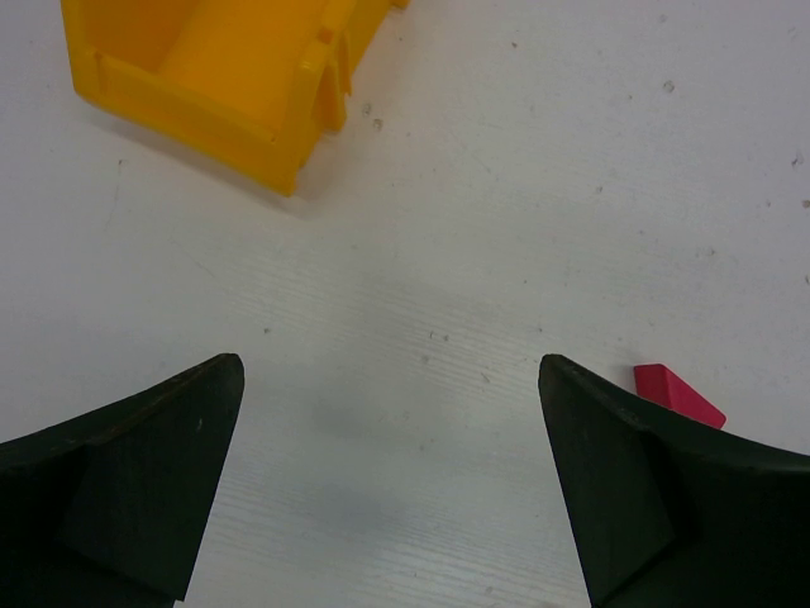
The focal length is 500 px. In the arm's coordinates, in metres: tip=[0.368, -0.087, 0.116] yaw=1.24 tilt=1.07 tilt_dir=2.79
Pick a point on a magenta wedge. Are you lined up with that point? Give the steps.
Magenta wedge: at (677, 395)
Going straight down, the gripper lands at: (383, 403)
Gap right in the picture ~ 0.145 m
Gap up in the picture ~ 0.003 m
Picture right, in the arm's axes = (cos(yaw), sin(yaw)) = (cos(1.24), sin(1.24)) = (0.325, 0.946)
Picture up, in the arm's axes = (-sin(yaw), cos(yaw)) = (-0.946, 0.325)
Move = gap right * picture right + gap up * picture up = 0.145 * (0.325, 0.946) + 0.003 * (-0.946, 0.325) = (0.044, 0.138) m
Goal = tip + move = (0.368, -0.087) + (0.044, 0.138) = (0.412, 0.051) m
Length of the move = sqrt(0.044**2 + 0.138**2) = 0.145 m
Lined up (within 0.02 m)? 0.145 >= 0.02, so no
